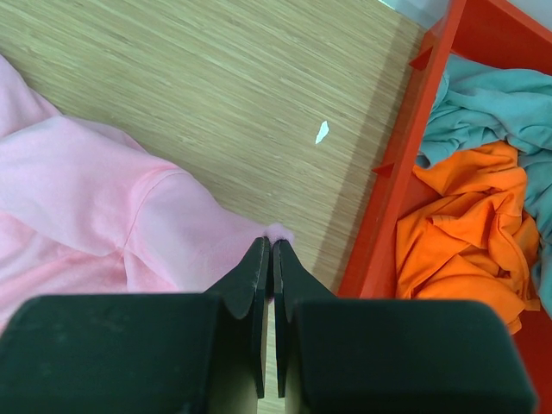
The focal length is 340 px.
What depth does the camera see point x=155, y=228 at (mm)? 265 mm.
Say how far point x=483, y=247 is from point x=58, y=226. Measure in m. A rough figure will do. 0.44 m.
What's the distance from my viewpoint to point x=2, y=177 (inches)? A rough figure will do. 10 in.
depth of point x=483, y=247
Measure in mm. 396 mm.
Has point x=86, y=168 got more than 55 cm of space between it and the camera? Nope.
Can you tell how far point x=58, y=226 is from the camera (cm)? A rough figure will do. 26 cm.
